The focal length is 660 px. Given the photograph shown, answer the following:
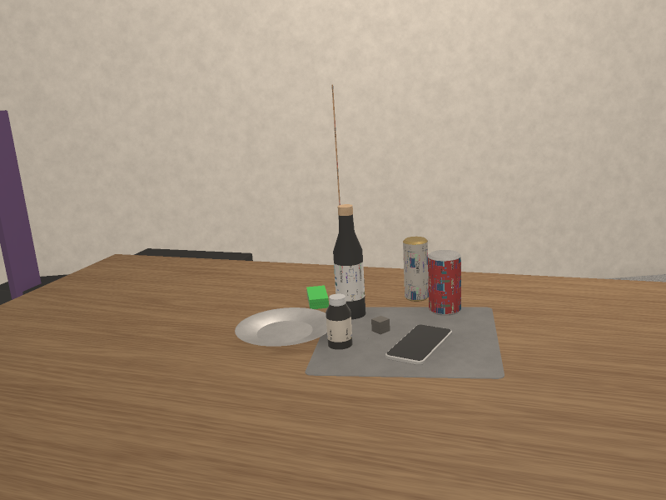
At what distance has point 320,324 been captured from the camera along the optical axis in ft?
4.257

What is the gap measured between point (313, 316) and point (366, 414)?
0.385 meters

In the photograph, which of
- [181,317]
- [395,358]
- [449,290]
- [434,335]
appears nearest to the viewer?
[395,358]

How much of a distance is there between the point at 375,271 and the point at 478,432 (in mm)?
757

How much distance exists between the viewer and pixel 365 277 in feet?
5.237

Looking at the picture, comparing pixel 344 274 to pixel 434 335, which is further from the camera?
pixel 344 274

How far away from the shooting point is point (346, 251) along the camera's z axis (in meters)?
1.303

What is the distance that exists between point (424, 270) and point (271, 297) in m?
0.357

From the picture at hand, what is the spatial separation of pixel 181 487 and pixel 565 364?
0.648 meters

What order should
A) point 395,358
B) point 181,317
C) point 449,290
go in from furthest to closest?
point 181,317 → point 449,290 → point 395,358

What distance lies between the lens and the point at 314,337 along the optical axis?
1225 mm

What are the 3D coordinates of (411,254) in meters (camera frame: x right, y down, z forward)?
(0.167, 0.010, 1.389)

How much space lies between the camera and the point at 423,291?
1.412 meters

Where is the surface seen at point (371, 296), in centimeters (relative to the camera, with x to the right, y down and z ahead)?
(8.7, 10.4, 147.0)

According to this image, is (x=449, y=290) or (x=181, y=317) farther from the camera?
(x=181, y=317)

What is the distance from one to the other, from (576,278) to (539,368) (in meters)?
0.479

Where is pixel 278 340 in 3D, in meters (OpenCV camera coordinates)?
(-0.104, 0.173, 1.252)

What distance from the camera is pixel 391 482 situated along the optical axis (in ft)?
2.691

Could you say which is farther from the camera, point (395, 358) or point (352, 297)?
point (352, 297)

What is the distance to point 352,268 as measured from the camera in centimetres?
131.1

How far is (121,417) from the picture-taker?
40.06 inches

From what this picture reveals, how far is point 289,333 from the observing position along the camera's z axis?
128.0 cm

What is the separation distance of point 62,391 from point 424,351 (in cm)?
62.9
